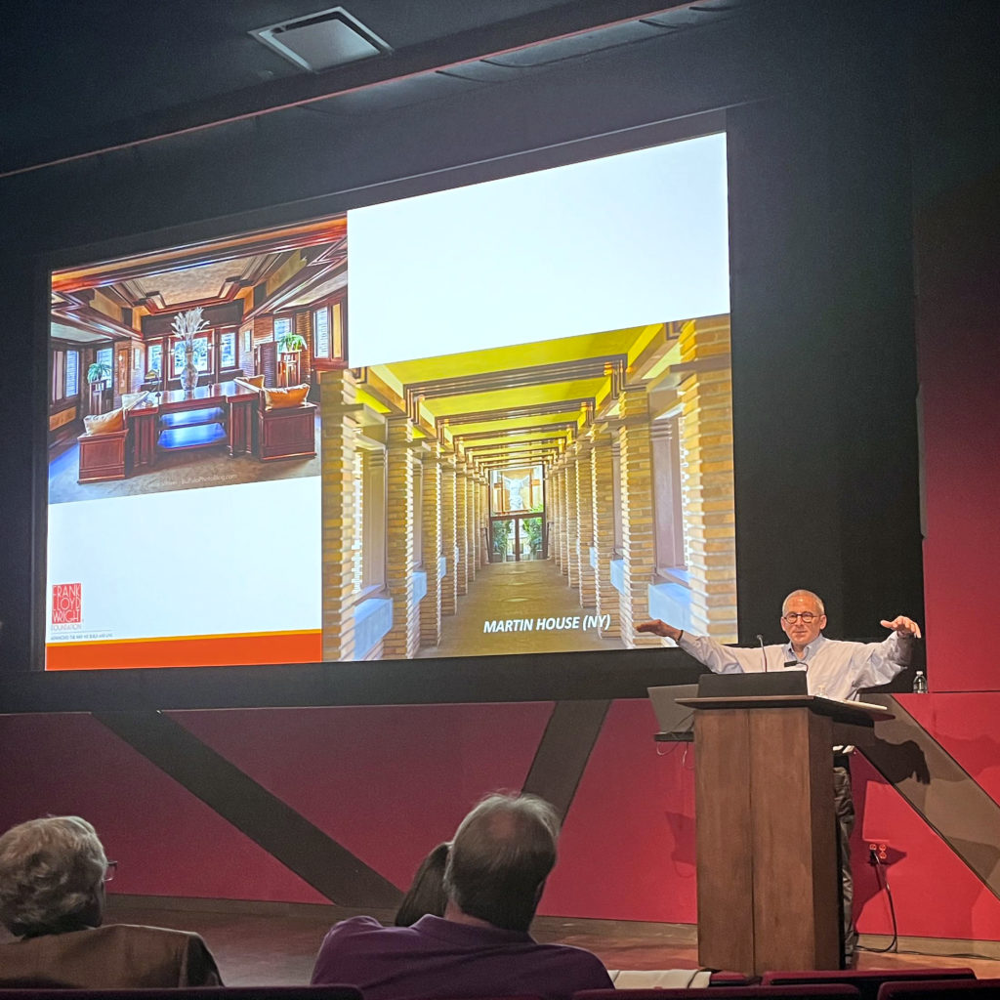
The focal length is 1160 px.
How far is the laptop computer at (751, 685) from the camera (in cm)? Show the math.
Edge pixels: (697, 685), (807, 682)
Actual size ≈ 29.3 cm
Apparent size = √((807 - 697)² + (685 - 682)²) = 110 px
Distance from the camera = focal length · actual size / apparent size = 1160 · 29.3 / 110 = 309.0 cm
